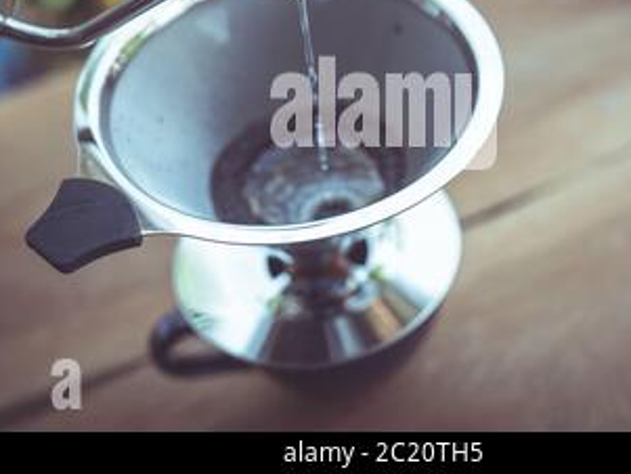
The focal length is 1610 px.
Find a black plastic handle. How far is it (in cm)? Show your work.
Location: (84, 225)
Edges: (28, 244), (133, 208)
Apparent size = √((133 - 28)² + (244 - 208)²) = 111 px
Real size ≈ 2.9 cm
Depth = focal length × real size / apparent size = 1610 × 2.9 / 111 = 42.1 cm
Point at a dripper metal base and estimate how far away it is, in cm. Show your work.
Location: (323, 296)
Edges: (185, 317), (458, 267)
Apparent size = √((458 - 185)² + (317 - 267)²) = 278 px
Real size ≈ 8.7 cm
Depth = focal length × real size / apparent size = 1610 × 8.7 / 278 = 50.4 cm
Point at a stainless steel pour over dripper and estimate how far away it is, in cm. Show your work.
Location: (225, 95)
Edges: (70, 271), (493, 36)
Apparent size = √((493 - 70)² + (271 - 36)²) = 484 px
Real size ≈ 14.9 cm
Depth = focal length × real size / apparent size = 1610 × 14.9 / 484 = 49.6 cm
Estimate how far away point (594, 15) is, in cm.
65.6
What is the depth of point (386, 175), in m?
0.500
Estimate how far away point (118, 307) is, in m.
0.551
